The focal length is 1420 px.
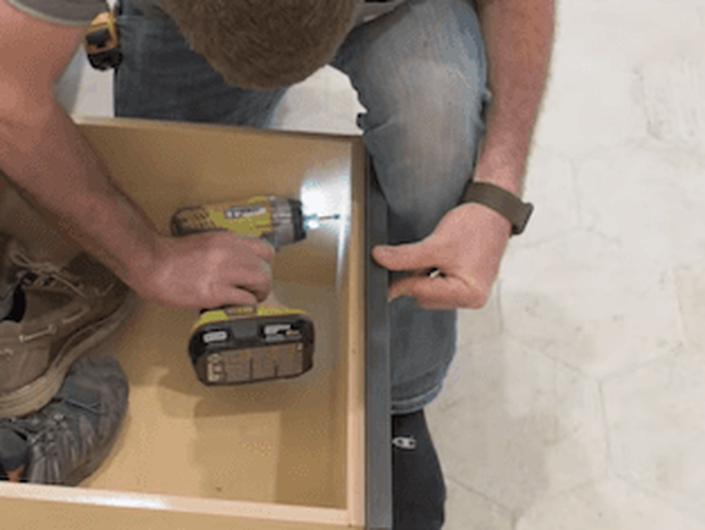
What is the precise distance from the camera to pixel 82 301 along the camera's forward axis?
1.42 meters

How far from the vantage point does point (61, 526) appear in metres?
1.13

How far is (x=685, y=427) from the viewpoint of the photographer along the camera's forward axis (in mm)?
1684

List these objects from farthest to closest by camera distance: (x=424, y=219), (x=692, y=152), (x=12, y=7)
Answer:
1. (x=692, y=152)
2. (x=424, y=219)
3. (x=12, y=7)

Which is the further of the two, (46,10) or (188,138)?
(188,138)

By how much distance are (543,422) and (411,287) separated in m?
0.42

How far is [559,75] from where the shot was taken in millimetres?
2082

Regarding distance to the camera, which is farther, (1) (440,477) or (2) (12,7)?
(1) (440,477)

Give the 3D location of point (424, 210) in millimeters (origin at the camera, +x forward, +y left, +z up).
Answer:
(1381, -69, 53)

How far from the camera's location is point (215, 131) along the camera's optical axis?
1389 millimetres

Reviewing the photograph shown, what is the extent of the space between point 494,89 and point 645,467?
0.49m

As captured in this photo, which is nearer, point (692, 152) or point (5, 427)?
point (5, 427)

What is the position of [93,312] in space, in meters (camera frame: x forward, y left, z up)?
(1.43, 0.26, -0.05)

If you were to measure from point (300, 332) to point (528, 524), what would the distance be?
382 mm

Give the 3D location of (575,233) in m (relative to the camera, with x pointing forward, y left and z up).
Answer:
(1.87, -0.29, 0.04)

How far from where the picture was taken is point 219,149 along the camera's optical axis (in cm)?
141

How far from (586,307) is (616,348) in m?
0.07

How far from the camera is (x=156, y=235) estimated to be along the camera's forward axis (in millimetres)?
1373

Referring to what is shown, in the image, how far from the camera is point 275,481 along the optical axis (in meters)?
1.40

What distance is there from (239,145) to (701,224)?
76cm

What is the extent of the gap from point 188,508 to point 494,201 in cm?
43

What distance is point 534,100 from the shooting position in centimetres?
142

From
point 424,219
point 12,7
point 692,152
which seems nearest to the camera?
point 12,7
